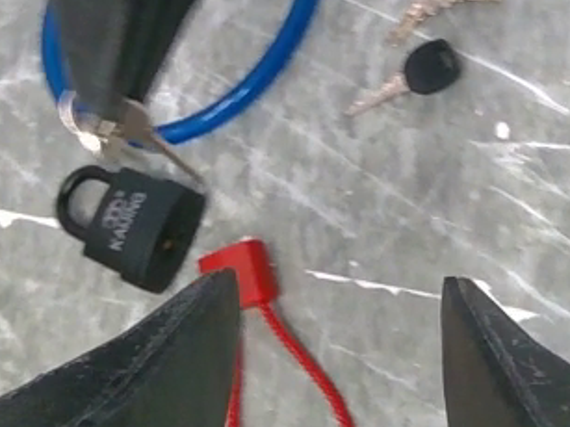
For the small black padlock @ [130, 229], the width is 52 mm.
